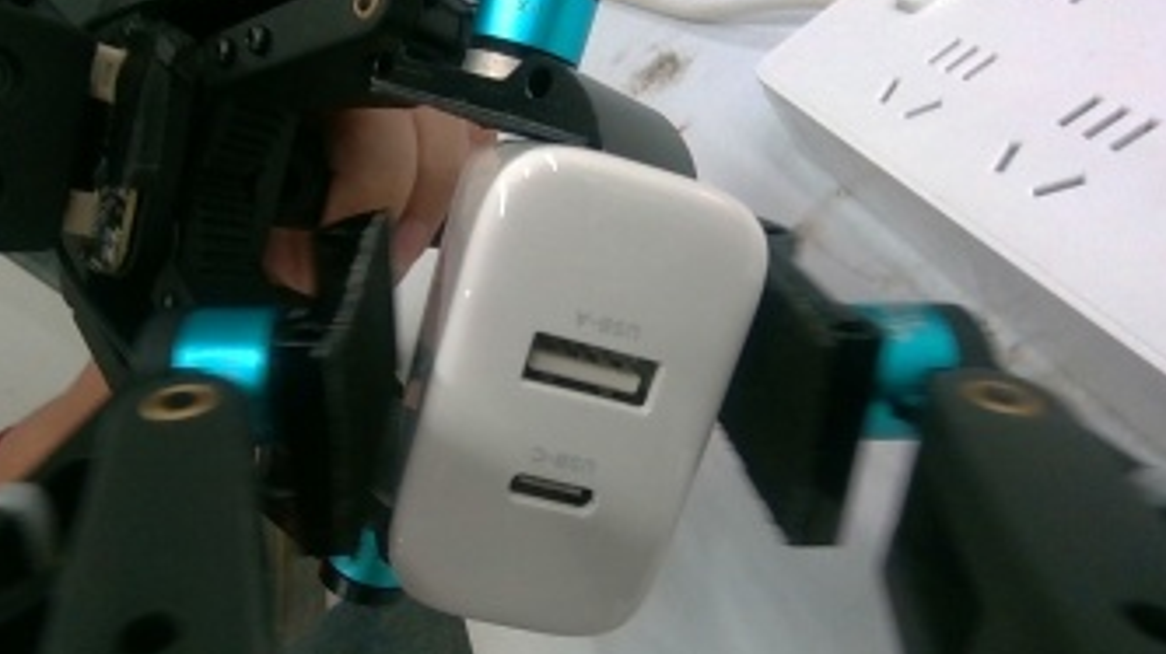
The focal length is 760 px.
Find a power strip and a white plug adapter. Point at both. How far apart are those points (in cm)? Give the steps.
Power strip: pixel (1003, 78), depth ≈ 16.4 cm
White plug adapter: pixel (597, 288), depth ≈ 8.8 cm
Difference across the image ≈ 11.1 cm
Depth difference = 16.4 - 8.8 = 7.6 cm
Total distance = √(difference across the image² + depth difference²) = √(11.1² + 7.6²) = 13.5 cm
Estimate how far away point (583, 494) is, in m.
0.094
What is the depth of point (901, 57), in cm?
19.1
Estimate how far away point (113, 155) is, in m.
0.152
